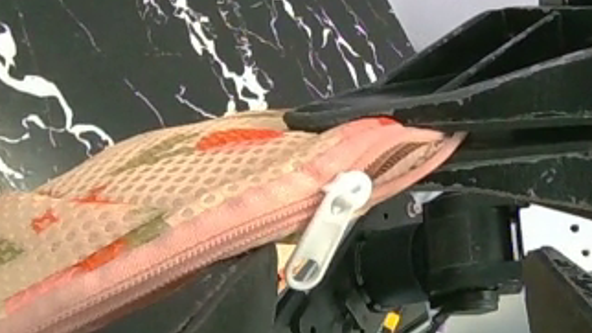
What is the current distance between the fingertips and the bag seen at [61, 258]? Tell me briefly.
The bag seen at [61, 258] sits 0.066 metres from the gripper's fingertips.
